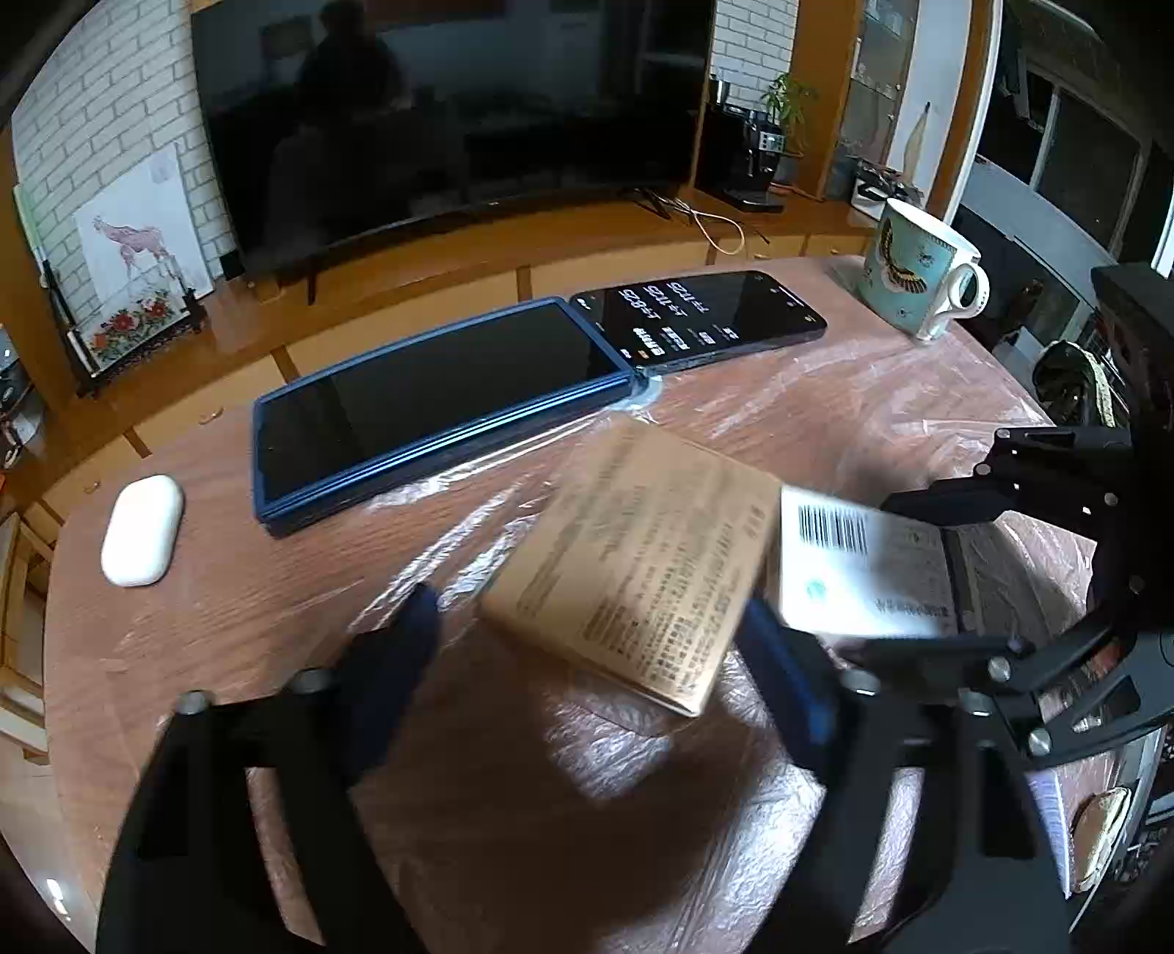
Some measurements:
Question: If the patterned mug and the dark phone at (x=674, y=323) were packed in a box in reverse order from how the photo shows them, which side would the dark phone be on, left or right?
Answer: right

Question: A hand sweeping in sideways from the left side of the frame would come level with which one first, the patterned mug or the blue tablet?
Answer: the blue tablet

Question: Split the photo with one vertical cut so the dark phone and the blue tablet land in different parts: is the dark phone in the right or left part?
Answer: right

